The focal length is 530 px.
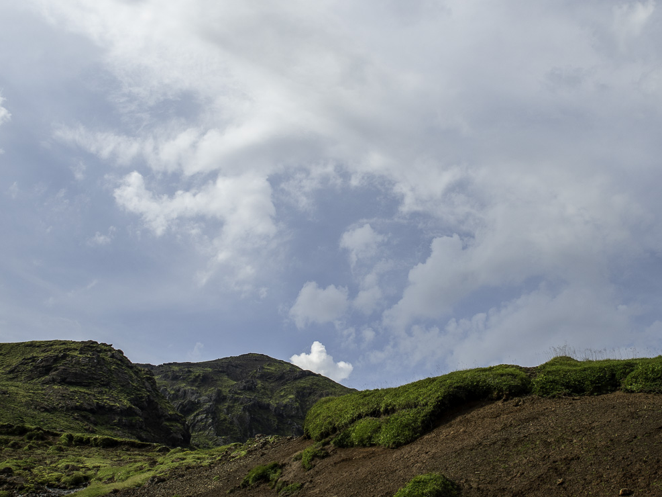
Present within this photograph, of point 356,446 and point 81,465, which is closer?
point 356,446

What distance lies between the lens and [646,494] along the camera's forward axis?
12.6 m

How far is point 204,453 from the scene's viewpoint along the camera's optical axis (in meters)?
51.3

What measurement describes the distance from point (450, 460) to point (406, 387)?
815 centimetres

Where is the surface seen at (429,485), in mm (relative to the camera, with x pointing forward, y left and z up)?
(17079, -3259, -7583)

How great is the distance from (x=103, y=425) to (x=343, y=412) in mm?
65275

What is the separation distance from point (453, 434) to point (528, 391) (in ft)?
12.9

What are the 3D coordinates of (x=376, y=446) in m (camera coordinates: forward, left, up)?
(24.30, -2.22, -8.96)

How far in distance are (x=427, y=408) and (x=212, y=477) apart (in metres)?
16.5

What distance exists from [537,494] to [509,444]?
3.34m

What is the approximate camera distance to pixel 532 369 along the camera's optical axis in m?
24.5

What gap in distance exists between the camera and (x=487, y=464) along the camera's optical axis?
17.5m

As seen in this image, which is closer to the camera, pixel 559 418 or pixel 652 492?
pixel 652 492

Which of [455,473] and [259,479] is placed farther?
[259,479]

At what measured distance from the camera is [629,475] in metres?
13.6

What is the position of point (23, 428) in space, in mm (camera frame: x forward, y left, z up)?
(62900, 33208, -19671)

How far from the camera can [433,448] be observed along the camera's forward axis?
20.7 meters

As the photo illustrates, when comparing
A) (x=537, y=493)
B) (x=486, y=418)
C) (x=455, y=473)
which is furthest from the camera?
(x=486, y=418)

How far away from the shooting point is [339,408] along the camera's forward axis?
98.3 ft

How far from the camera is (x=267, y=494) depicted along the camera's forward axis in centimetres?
2613

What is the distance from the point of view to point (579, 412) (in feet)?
60.2

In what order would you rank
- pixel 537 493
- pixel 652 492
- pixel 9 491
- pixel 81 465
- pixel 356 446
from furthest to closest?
1. pixel 81 465
2. pixel 9 491
3. pixel 356 446
4. pixel 537 493
5. pixel 652 492

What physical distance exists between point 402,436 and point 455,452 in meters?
4.13
